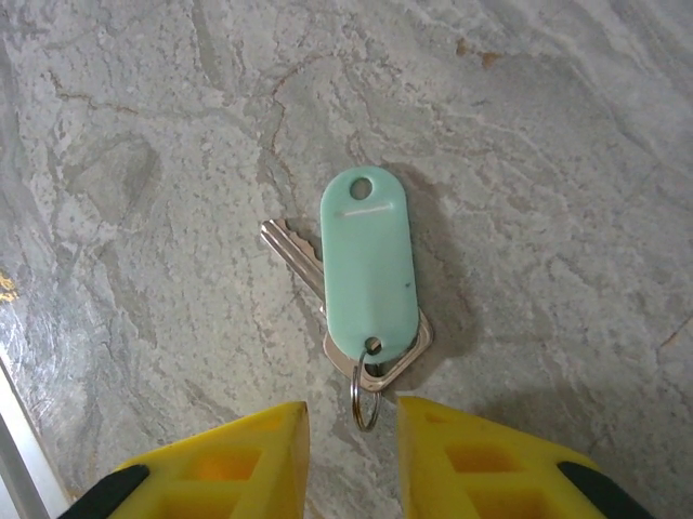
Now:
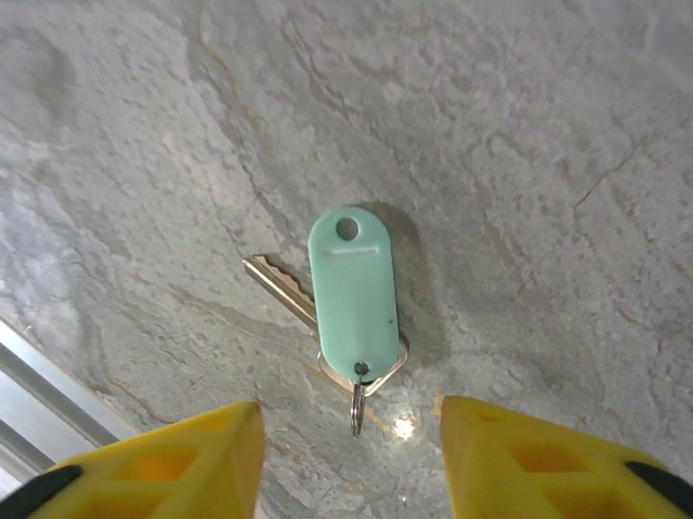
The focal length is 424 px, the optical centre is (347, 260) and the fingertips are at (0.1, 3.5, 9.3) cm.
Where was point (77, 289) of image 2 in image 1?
[95, 370]
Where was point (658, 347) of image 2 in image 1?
out of view
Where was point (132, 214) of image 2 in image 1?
[170, 300]
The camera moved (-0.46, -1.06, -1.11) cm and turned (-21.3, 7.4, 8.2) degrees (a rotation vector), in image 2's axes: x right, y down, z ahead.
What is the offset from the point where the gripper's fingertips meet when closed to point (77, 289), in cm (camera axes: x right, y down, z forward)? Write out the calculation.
Match in image 1: (95, 370)
Lens distortion: small
Without the rotation = (95, 370) rotated by (21.3, -7.4, -8.2) degrees = (36, 253)
Parallax in x = 36 − 77 = -41 px
Pixels from centre = 36 − 347 = -311 px
Depth = (focal length × move right − pixels from centre × move ahead) ÷ parallax = (424 × (-0.46) − (-311) × (-1.11)) ÷ (-41) = (-195.04 − 345.21) ÷ (-41) = -540.25 ÷ (-41) = 13.2 cm
Right of the camera = (x − centre x) × depth ÷ focal length = (77 − 347) × 13.2 ÷ 424 = -8.4 cm
Down from the camera = (y − centre y) × depth ÷ focal length = (289 − 260) × 13.2 ÷ 424 = 0.9 cm
From the fingertips = (right, down, depth) − fingertips = (-8.4, 0.9, 13.2) − (0.1, 3.5, 9.3) = (-8.5, -2.6, 3.9) cm
Between the fingers? no
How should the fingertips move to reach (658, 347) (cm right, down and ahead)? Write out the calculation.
Match in image 1: out of view, so can't triangulate
Depth by eye ≈ 10.8 cm
Right of the camera = (x − centre x) × depth ÷ focal length = (658 − 347) × 10.8 ÷ 424 = 7.9 cm
Down from the camera = (y − centre y) × depth ÷ focal length = (347 − 260) × 10.8 ÷ 424 = 2.2 cm
From the fingertips = (right, down, depth) − fingertips = (7.9, 2.2, 10.8) − (0.1, 3.5, 9.3) = (7.8, -1.3, 1.5) cm
Between the fingers? no
